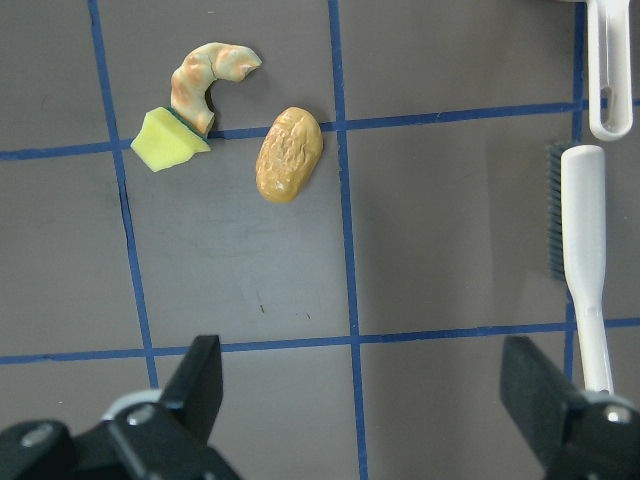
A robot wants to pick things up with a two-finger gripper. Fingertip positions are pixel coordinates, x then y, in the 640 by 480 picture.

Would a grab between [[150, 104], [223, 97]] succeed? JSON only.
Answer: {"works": true}

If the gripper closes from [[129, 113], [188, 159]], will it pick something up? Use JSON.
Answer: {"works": false, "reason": "finger_hits_object"}

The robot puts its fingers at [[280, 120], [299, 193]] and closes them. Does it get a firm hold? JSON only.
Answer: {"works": false, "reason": "too_narrow"}

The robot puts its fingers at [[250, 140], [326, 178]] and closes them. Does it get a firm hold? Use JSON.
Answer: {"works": true}

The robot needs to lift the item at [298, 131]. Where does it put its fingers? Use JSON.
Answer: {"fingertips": [[256, 141], [323, 172]]}

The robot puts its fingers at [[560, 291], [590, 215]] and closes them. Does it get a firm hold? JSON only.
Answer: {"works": false, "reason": "too_narrow"}

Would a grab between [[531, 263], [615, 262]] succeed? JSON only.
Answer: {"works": true}

